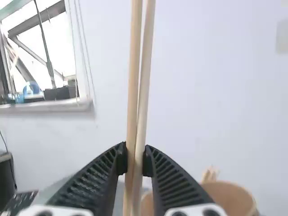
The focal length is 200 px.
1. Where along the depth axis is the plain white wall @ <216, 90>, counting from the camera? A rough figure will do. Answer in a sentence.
The z-distance from the camera to the plain white wall @ <216, 90> is 45 cm.
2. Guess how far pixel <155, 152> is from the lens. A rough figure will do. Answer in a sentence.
From where the picture was taken, pixel <155, 152> is about 12 cm away.
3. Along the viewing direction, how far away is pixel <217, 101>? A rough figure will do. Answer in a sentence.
Pixel <217, 101> sits 46 cm from the camera.
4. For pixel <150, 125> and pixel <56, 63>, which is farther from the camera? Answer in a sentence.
In this photo, of pixel <150, 125> and pixel <56, 63>, the more distant one is pixel <56, 63>.
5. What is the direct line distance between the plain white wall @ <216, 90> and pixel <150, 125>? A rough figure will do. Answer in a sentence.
The 3D distance between the plain white wall @ <216, 90> and pixel <150, 125> comes to 21 cm.
